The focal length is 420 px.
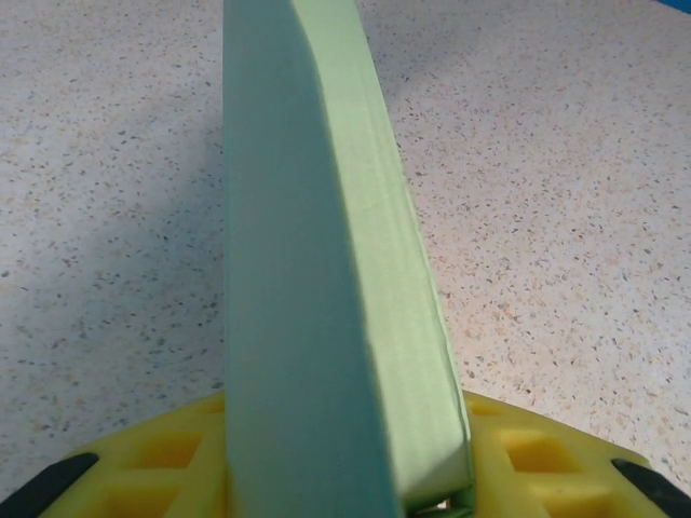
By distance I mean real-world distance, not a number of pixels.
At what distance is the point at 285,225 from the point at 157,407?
14.6cm

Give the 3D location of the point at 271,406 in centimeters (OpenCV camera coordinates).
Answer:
(-1.1, 2.3, 6.5)

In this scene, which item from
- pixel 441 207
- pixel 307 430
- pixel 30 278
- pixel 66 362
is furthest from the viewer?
pixel 441 207

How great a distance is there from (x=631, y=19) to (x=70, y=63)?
50.3 cm

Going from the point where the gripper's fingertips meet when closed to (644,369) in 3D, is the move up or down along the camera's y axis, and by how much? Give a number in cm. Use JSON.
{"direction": "down", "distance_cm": 2.1}

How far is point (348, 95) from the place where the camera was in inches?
3.18

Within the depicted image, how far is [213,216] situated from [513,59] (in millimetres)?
285

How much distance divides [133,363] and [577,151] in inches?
12.07

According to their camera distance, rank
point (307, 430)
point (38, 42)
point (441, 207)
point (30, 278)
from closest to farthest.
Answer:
point (307, 430), point (30, 278), point (441, 207), point (38, 42)

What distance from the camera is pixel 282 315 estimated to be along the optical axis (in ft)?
0.23

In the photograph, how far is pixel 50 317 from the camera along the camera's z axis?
198 millimetres

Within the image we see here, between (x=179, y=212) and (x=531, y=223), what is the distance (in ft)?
0.68

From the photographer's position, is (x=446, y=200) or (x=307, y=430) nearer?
(x=307, y=430)

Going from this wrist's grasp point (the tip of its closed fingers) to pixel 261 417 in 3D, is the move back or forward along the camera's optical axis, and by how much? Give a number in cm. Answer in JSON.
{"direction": "back", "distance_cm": 2.8}

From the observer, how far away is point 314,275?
0.222 ft

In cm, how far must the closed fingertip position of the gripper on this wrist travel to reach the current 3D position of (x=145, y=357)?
13.6

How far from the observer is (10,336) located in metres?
0.19

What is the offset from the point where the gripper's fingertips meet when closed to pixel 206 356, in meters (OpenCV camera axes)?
(-0.065, 0.011, 0.101)

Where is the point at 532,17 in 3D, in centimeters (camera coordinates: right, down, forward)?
(17.9, -23.0, 39.7)

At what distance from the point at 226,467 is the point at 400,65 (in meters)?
0.33

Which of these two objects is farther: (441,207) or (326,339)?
(441,207)

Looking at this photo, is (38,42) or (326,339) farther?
(38,42)

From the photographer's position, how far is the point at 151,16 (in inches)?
13.59

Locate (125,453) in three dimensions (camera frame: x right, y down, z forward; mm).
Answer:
(-34, 30, 64)

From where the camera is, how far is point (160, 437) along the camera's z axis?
0.222 feet

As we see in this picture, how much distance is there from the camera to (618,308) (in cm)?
22.6

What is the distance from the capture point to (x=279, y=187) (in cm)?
7.6
